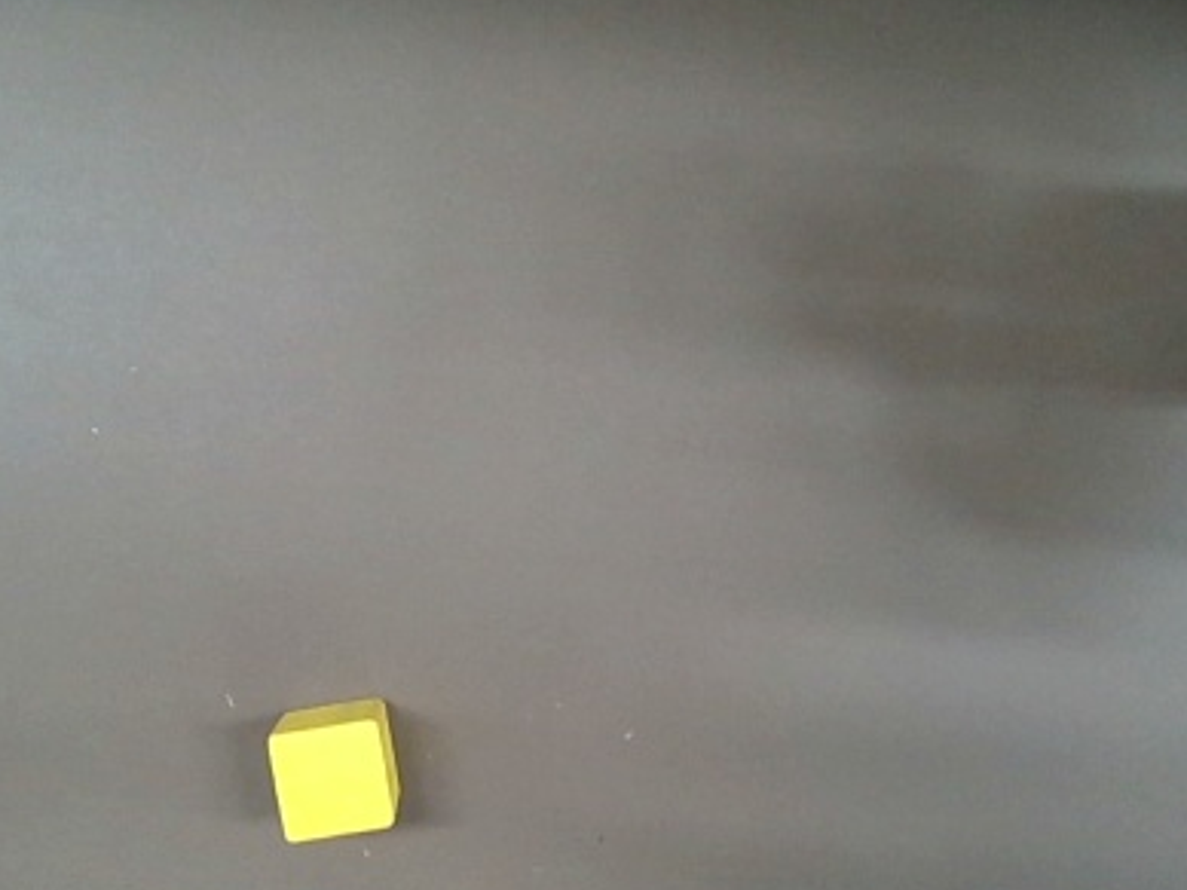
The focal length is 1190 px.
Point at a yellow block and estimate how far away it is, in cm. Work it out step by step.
Location: (334, 775)
Endpoints: (324, 709), (344, 833)
Apparent size = sqrt((344 - 324)**2 + (833 - 709)**2) = 126 px
Physical size ~ 5.5 cm
Distance from the camera = focal length * physical size / apparent size = 1190 * 5.5 / 126 = 51.9 cm
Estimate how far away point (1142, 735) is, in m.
0.56
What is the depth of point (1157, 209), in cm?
53.6
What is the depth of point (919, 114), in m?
0.54
